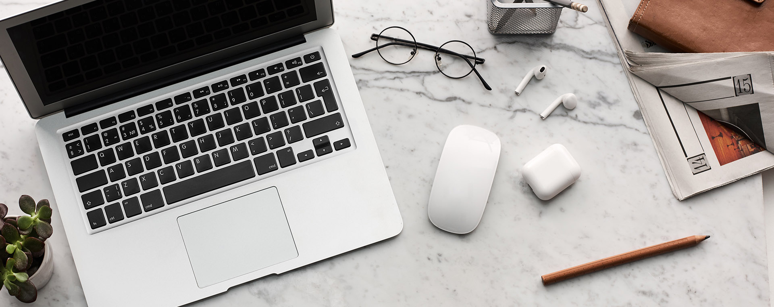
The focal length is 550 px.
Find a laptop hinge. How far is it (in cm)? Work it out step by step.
Pixel: (183, 76)
Edge pixels: (64, 114), (303, 37)
Span in pixels = √((303 - 64)² + (114 - 37)²) = 251 px
Real span ≈ 26.2 cm
Distance = focal length · real span / span in pixels = 550 · 26.2 / 251 = 57.4 cm
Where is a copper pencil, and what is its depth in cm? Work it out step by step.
Pixel: (623, 259)
Edge pixels: (542, 280), (708, 236)
Span in pixels = √((708 - 542)² + (280 - 236)²) = 172 px
Real span ≈ 17.9 cm
Distance = focal length · real span / span in pixels = 550 · 17.9 / 172 = 57.2 cm
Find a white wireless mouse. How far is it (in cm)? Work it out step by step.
Pixel: (464, 179)
Edge pixels: (448, 231), (478, 127)
Span in pixels = √((478 - 448)² + (231 - 127)²) = 108 px
Real span ≈ 11.0 cm
Distance = focal length · real span / span in pixels = 550 · 11.0 / 108 = 56.0 cm
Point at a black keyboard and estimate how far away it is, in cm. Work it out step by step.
Pixel: (206, 139)
Edge pixels: (76, 183), (333, 97)
Span in pixels = √((333 - 76)² + (183 - 97)²) = 271 px
Real span ≈ 27.8 cm
Distance = focal length · real span / span in pixels = 550 · 27.8 / 271 = 56.4 cm
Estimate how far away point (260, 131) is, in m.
0.559
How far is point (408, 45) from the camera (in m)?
0.616
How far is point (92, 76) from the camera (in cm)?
54.0
